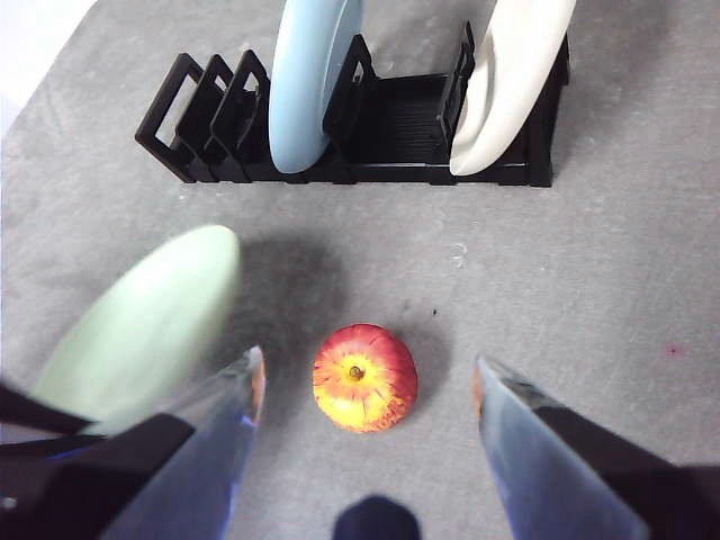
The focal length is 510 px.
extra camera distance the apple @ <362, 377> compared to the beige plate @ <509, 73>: 1.8 in.
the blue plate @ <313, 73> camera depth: 13.9 in.
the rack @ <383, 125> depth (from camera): 19.4 in.
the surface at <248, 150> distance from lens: 21.0 in.
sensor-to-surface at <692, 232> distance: 13.6 in.
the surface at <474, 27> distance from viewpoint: 20.4 in.
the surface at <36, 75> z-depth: 32.9 in.
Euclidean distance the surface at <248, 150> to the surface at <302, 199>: 3.6 in.
